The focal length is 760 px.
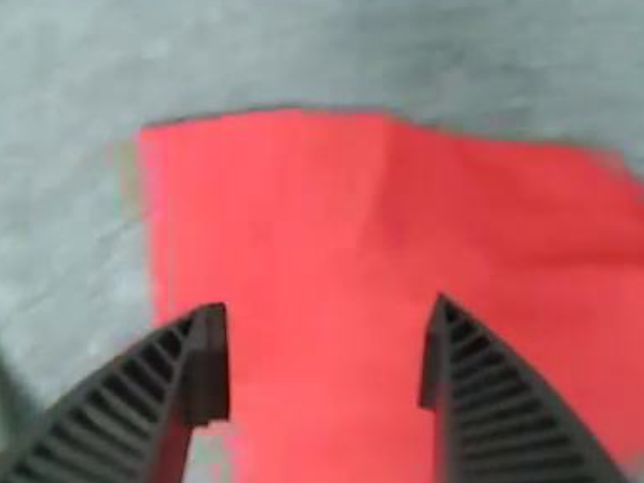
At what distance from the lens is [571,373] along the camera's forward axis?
11.14 inches

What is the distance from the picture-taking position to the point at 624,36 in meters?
0.287

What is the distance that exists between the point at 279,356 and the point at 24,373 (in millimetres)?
97

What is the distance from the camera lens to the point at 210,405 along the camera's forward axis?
12.2 centimetres

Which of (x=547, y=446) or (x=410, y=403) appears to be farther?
(x=410, y=403)

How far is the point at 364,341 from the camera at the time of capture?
0.283 meters

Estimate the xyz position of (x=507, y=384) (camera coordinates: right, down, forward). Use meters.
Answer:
(0.025, 0.020, 0.108)

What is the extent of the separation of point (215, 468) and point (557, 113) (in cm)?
18.3

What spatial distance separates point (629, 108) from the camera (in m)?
0.286

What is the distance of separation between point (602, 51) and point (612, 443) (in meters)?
0.143

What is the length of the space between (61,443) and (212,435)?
0.195 meters

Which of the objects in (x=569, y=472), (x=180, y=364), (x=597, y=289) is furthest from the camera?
(x=597, y=289)

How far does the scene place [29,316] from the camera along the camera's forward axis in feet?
0.933

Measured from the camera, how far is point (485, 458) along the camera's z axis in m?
0.094

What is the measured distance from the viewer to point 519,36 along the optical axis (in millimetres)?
287

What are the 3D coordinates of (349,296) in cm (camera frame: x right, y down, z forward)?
(1.0, 2.0, 28.4)

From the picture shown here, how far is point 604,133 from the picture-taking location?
0.939 feet

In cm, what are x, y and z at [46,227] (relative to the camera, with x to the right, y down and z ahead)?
(-10.6, -0.5, 28.5)

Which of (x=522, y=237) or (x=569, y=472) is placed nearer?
(x=569, y=472)

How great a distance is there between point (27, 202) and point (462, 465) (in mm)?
237

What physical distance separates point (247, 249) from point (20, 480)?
199 millimetres

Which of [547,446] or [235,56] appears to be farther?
[235,56]

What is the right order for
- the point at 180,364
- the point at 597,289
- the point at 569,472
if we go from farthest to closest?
the point at 597,289, the point at 180,364, the point at 569,472
